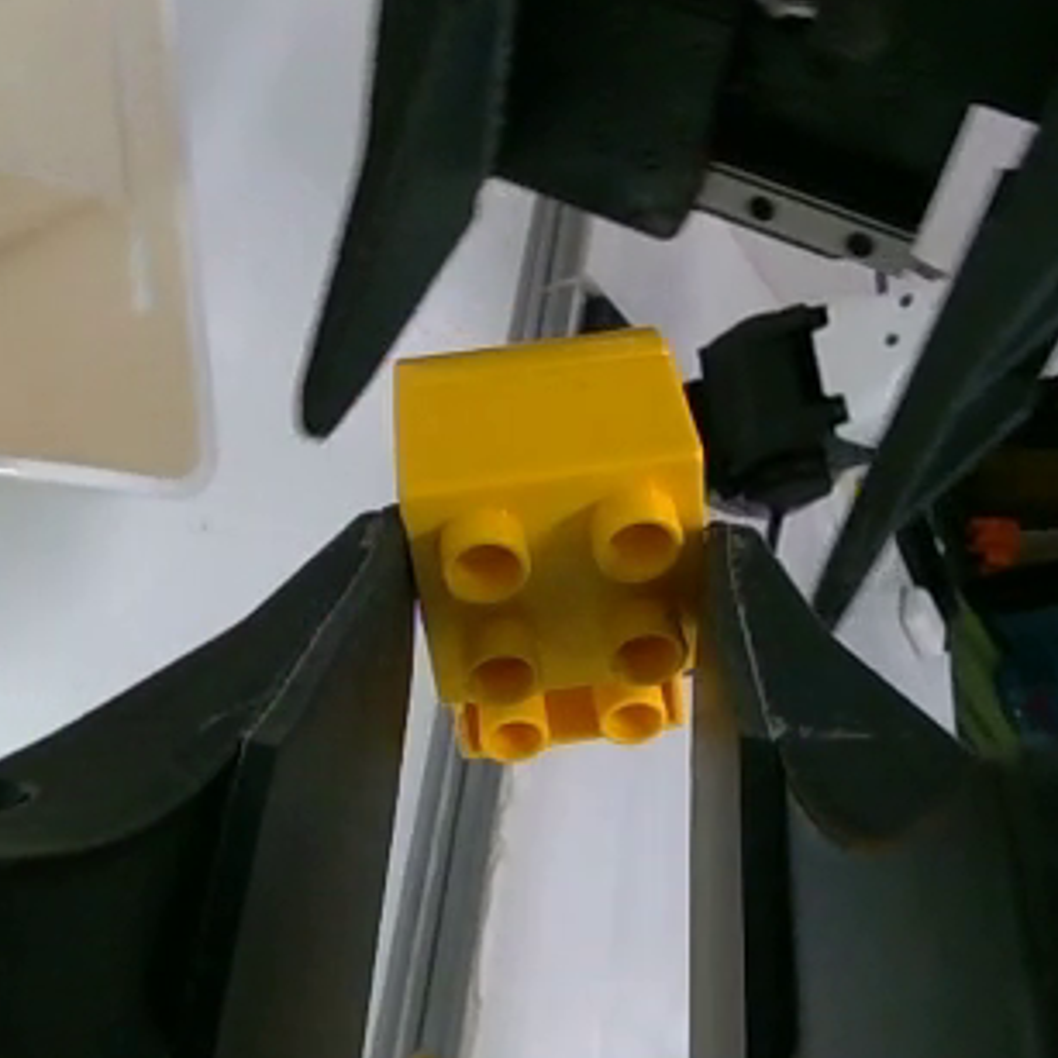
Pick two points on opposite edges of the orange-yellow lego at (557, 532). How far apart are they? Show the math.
Physical size: about 4.6 cm
Edge pixels: (532, 347), (586, 740)
Size in the image = sqrt((586 - 532)^2 + (740 - 347)^2) = 397 px
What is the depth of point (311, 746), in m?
0.092
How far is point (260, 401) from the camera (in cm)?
50.8
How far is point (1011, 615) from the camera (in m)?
4.636
